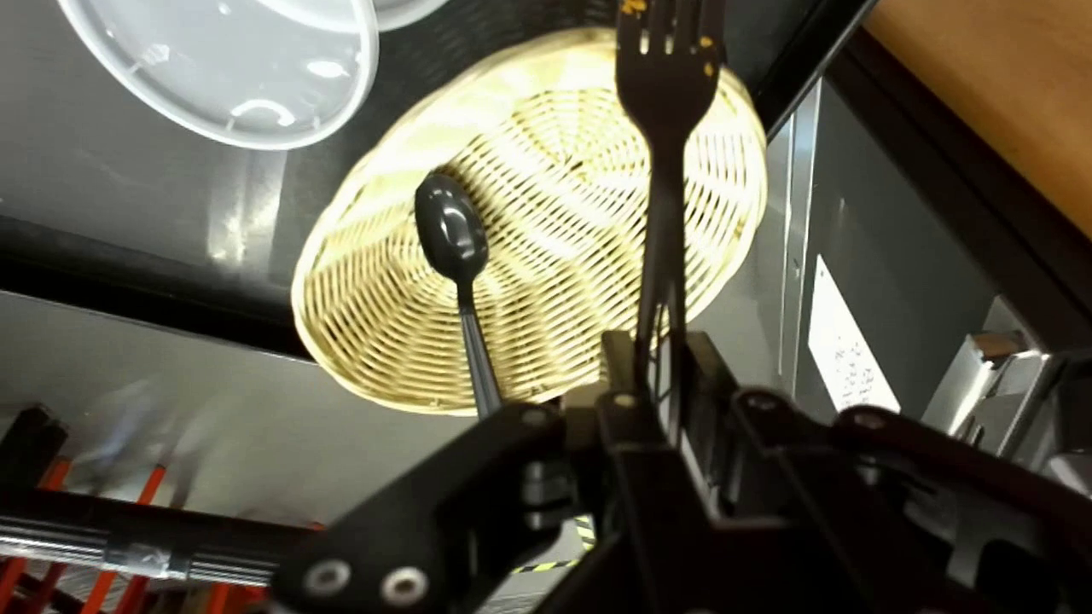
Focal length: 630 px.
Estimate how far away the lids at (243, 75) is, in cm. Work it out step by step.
Real size ~ 11.0 cm
Opposite edges: (112, 75), (374, 75)
Size in pixels = 374 - 112 = 262 px
Distance = focal length * real size / size in pixels = 630 * 11.0 / 262 = 26.5 cm
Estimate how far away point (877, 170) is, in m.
0.680
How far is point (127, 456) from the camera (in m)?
1.859
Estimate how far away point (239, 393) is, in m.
1.663
